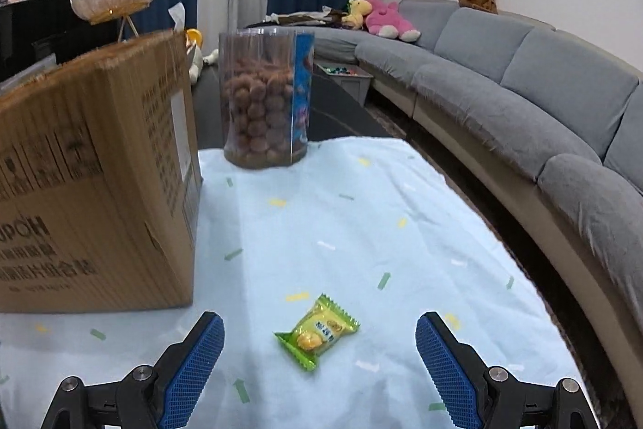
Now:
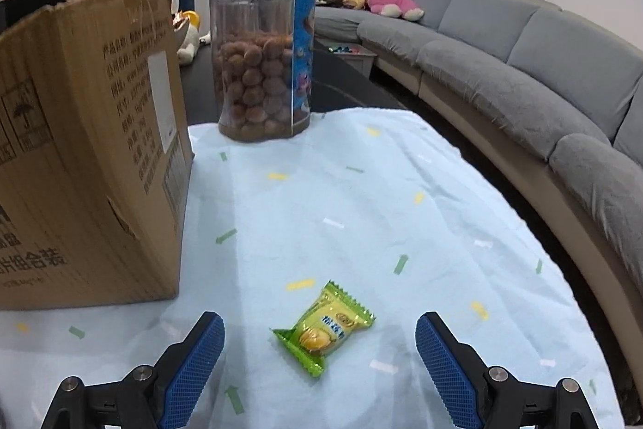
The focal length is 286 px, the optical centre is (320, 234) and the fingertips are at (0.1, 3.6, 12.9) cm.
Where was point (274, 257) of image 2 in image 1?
[275, 273]
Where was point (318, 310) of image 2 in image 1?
[312, 317]
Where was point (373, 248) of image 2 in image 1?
[360, 266]
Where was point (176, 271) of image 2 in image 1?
[191, 282]
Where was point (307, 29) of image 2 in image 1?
[307, 67]
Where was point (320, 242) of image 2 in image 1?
[314, 261]
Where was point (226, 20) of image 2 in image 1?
[234, 54]
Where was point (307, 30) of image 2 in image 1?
[307, 68]
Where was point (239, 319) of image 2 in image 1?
[245, 324]
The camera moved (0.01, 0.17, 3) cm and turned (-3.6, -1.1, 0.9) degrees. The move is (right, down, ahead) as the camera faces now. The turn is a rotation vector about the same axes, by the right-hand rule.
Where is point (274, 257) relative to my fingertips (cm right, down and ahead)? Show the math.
Match in image 1: (275, 273)
Lens distortion: small
With the camera's turn undone = (275, 273) rotated by (3.6, 1.1, -0.9) degrees = (281, 255)
Disparity in x = 281 - 274 = 7 px, too small to triangulate
Estimated depth: about 16.5 cm
Right of the camera = (x - centre x) * depth / focal length = (274 - 320) * 16.5 / 286 = -2.7 cm
Down from the camera = (y - centre y) * depth / focal length = (257 - 234) * 16.5 / 286 = 1.3 cm
Offset = (right, down, depth) - fingertips = (-2.7, 1.3, 16.5) - (0.1, 3.6, 12.9) = (-2.8, -2.3, 3.6) cm
Between the fingers? no
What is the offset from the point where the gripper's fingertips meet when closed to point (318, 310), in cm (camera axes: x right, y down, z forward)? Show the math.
Match in image 1: (312, 317)
Lens distortion: too large to triangulate
Estimated depth: about 13.4 cm
Right of the camera = (x - centre x) * depth / focal length = (318 - 320) * 13.4 / 286 = -0.1 cm
Down from the camera = (y - centre y) * depth / focal length = (310 - 234) * 13.4 / 286 = 3.6 cm
Offset = (right, down, depth) - fingertips = (-0.1, 3.6, 13.4) - (0.1, 3.6, 12.9) = (-0.2, 0.0, 0.5) cm
Between the fingers? yes
